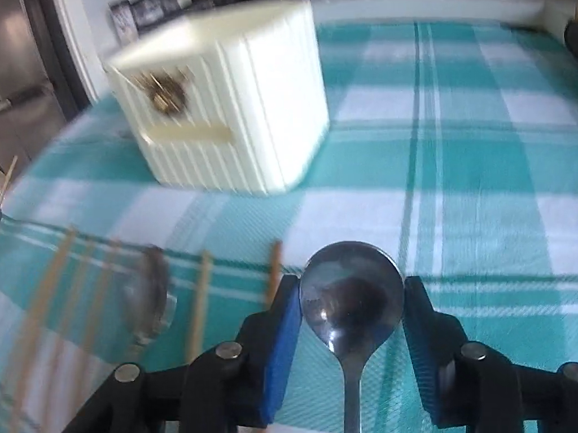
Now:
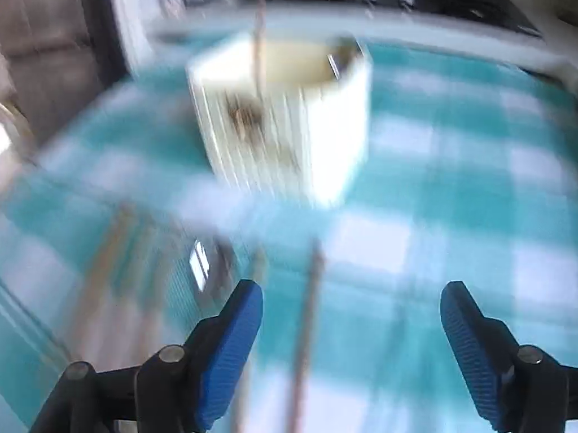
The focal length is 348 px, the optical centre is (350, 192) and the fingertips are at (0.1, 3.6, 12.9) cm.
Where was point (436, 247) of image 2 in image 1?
[430, 210]
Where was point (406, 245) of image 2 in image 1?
[391, 213]
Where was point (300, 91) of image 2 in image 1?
[217, 45]
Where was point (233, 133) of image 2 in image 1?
[159, 120]
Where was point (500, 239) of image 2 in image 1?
[513, 189]
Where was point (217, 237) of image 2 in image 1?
[157, 245]
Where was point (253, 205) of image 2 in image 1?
[197, 202]
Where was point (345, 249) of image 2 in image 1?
[310, 231]
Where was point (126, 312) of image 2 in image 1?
[63, 350]
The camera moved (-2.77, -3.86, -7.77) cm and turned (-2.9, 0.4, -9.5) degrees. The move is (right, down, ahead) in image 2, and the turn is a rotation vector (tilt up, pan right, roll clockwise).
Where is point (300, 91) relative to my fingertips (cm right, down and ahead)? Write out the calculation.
Match in image 1: (217, 45)
Lens distortion: too large to triangulate
Depth: about 26.2 cm
Right of the camera: about -3.9 cm
Down from the camera: about -7.9 cm
From the fingertips = (right, down, depth) - fingertips = (-3.9, -7.9, 26.2) - (0.1, 3.6, 12.9) = (-4.0, -11.5, 13.3) cm
Between the fingers? no
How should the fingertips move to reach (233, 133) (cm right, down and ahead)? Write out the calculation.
Match in image 1: (159, 120)
Lens distortion: too large to triangulate
Depth: about 31.0 cm
Right of the camera: about -10.9 cm
Down from the camera: about -5.5 cm
From the fingertips = (right, down, depth) - fingertips = (-10.9, -5.5, 31.0) - (0.1, 3.6, 12.9) = (-11.0, -9.1, 18.1) cm
Between the fingers? no
